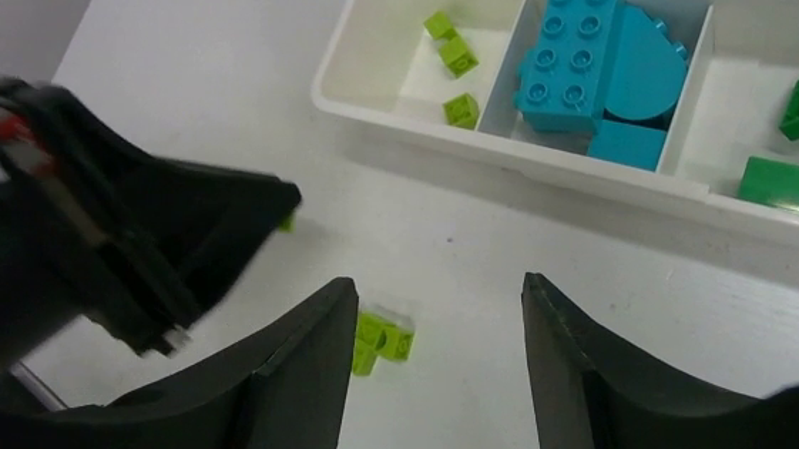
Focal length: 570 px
fingertips → the white tray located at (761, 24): 7.5 inches.
